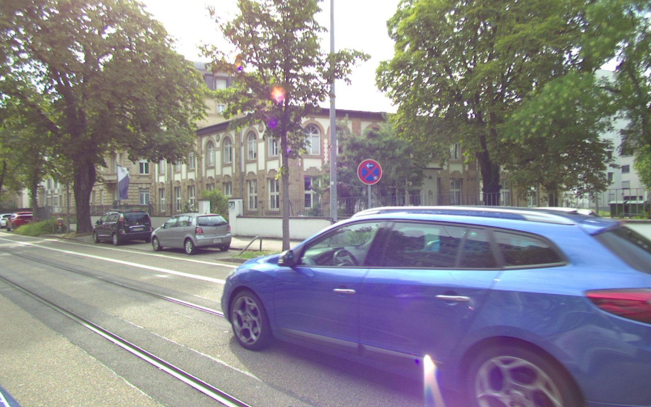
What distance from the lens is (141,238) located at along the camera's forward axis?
1865cm

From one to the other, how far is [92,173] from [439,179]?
24.2 metres

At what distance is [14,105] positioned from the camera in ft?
85.7

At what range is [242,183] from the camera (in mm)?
29928

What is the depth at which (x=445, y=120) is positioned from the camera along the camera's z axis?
2260 cm

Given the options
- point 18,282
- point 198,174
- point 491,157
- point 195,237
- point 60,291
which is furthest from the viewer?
point 198,174

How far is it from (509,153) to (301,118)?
40.7 ft

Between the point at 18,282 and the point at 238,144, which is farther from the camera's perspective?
the point at 238,144

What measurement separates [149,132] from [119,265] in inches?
645

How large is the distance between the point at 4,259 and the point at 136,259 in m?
4.61

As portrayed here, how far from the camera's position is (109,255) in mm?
14121

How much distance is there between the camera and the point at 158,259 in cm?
1309

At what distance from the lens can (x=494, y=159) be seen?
19.7 meters

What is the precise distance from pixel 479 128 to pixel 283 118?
12248 mm

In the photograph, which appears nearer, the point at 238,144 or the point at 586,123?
the point at 586,123

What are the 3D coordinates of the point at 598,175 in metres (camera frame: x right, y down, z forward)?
(12.22, -1.21, 18.01)

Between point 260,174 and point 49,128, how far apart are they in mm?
13150

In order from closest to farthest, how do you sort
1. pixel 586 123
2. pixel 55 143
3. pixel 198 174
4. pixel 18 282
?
pixel 18 282, pixel 586 123, pixel 55 143, pixel 198 174

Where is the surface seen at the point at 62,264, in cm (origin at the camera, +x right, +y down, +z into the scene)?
(-778, 173, 1164)

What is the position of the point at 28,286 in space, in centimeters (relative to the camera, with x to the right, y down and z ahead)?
(-605, 163, 802)

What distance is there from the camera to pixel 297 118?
11291mm

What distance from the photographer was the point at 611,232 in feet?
7.52

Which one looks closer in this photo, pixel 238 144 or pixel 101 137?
pixel 101 137
